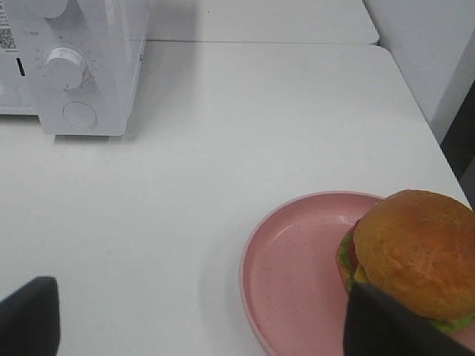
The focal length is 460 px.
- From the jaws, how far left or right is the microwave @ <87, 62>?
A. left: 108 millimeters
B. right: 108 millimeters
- A
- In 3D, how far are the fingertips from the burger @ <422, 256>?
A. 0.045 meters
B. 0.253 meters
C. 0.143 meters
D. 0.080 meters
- B
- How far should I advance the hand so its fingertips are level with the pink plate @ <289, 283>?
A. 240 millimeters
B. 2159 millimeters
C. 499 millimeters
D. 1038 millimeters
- A
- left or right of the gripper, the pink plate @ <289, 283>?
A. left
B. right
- B
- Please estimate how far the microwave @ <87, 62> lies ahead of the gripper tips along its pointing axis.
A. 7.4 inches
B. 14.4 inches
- B
